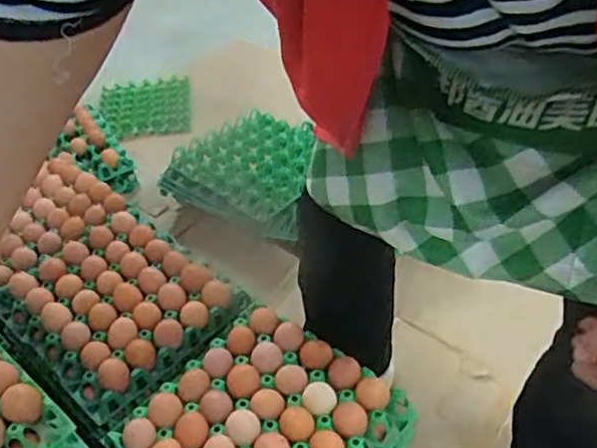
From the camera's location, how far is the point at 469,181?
0.569 m

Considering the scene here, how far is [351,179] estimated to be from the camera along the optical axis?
0.640 m

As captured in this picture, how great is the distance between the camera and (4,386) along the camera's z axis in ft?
2.219

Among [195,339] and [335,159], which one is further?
[195,339]

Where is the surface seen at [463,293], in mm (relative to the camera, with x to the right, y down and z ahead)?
(332, 141, 1296)

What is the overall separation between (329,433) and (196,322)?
0.239 metres

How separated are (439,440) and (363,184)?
0.533 m

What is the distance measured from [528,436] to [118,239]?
621 mm

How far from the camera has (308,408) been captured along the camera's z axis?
759 millimetres

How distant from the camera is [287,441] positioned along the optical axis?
0.727 m

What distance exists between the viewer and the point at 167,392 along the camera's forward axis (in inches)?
30.39

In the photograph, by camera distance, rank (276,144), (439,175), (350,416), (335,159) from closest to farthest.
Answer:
(439,175)
(335,159)
(350,416)
(276,144)

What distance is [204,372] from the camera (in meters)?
0.799

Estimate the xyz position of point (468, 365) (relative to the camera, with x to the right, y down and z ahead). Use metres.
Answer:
(0.279, 0.233, 1.055)

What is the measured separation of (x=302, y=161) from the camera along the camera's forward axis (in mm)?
1261

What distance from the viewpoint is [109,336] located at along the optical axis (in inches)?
32.70

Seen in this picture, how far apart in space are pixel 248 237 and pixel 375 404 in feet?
1.859

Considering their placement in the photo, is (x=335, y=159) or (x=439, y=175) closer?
(x=439, y=175)

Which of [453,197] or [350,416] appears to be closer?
[453,197]

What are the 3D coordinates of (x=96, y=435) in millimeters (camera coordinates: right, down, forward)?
(-268, 280, 818)

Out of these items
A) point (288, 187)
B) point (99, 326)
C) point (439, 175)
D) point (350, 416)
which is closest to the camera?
point (439, 175)

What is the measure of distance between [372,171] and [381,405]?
0.307 metres

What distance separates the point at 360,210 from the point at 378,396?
10.05 inches
